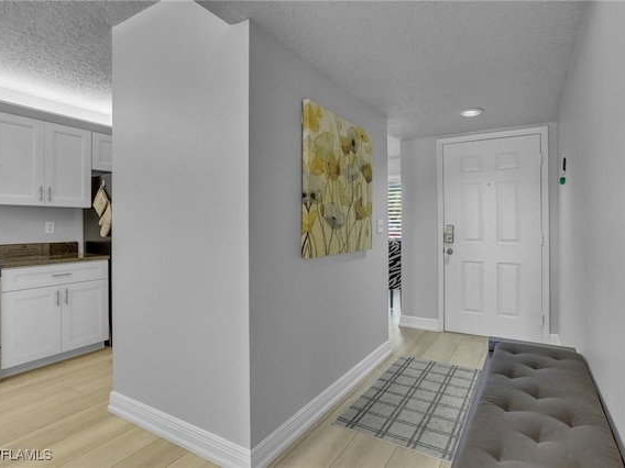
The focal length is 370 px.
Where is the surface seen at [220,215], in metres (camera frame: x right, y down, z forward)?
(-0.44, -0.09, 1.84)

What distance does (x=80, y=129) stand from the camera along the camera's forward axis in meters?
3.59

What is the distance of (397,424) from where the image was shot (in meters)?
2.18

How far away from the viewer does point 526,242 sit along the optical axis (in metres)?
3.55

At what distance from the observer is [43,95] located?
3464 millimetres

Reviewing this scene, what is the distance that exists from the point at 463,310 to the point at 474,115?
197 centimetres

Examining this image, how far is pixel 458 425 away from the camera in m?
2.16

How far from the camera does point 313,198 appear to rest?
219 cm

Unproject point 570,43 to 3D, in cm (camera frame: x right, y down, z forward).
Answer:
(137, -101, 193)

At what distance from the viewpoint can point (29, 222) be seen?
359 centimetres

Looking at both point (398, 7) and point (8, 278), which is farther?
point (8, 278)

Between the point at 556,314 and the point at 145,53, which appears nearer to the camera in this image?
the point at 145,53

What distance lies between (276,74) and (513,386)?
1800mm

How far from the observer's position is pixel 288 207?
6.68 ft

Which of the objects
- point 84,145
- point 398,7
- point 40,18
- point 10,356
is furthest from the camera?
point 84,145

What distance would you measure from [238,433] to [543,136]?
354 centimetres

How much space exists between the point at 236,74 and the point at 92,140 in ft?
8.52

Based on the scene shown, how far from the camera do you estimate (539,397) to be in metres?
1.36

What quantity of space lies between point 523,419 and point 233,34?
197 cm

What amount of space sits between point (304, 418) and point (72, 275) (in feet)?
8.14

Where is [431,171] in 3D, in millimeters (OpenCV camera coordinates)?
(1308, -680, 4034)

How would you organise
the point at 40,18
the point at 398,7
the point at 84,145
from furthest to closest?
the point at 84,145
the point at 40,18
the point at 398,7

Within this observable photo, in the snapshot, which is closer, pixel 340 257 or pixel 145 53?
pixel 145 53
